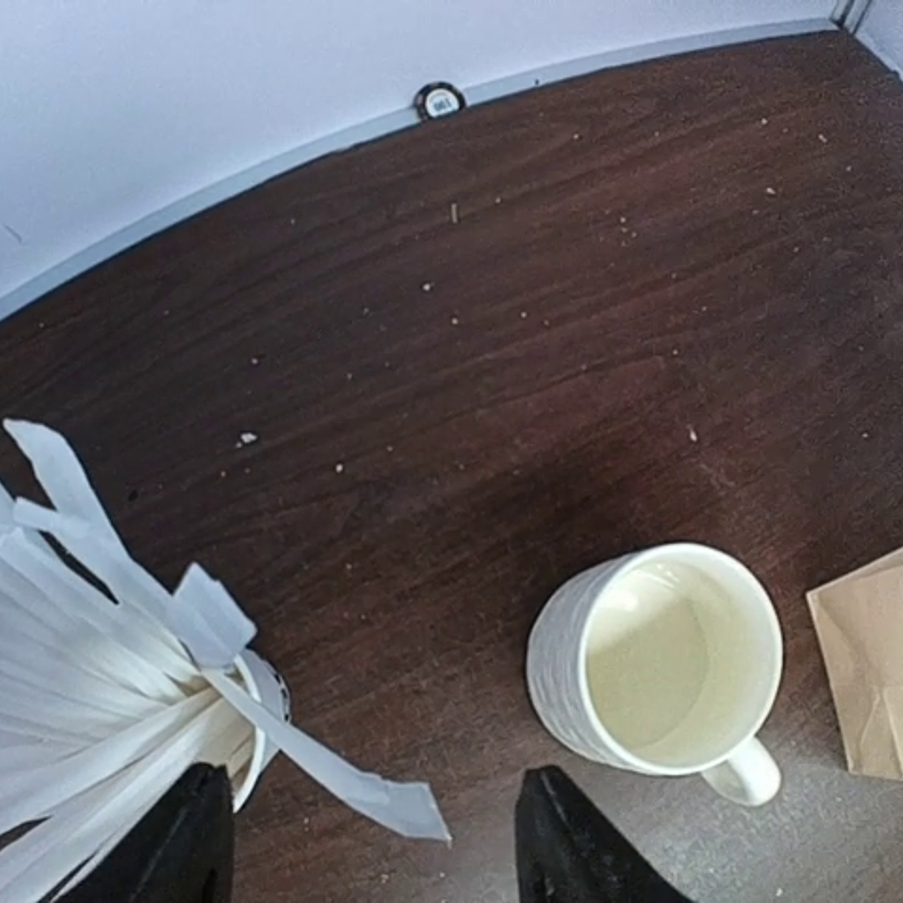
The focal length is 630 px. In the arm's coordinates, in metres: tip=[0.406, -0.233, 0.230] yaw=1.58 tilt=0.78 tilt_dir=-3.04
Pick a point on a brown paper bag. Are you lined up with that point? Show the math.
Brown paper bag: pixel (885, 619)
Going straight down, the gripper lands at: (413, 725)
Gap right in the picture ≈ 0.232 m
Gap up in the picture ≈ 0.029 m
Picture right, in the arm's axes = (cos(yaw), sin(yaw)) = (cos(1.58), sin(1.58)) = (-0.009, 1.000)
Picture up, in the arm's axes = (-sin(yaw), cos(yaw)) = (-1.000, -0.009)
Move = gap right × picture right + gap up × picture up = 0.232 × (-0.009, 1.000) + 0.029 × (-1.000, -0.009) = (-0.031, 0.232) m
Goal = tip + move = (0.406, -0.233) + (-0.031, 0.232) = (0.375, -0.001) m
Distance to move = √((-0.031)² + 0.232²) = 0.234 m
Lined up (within 0.02 m)? 0.234 ≥ 0.02, so no
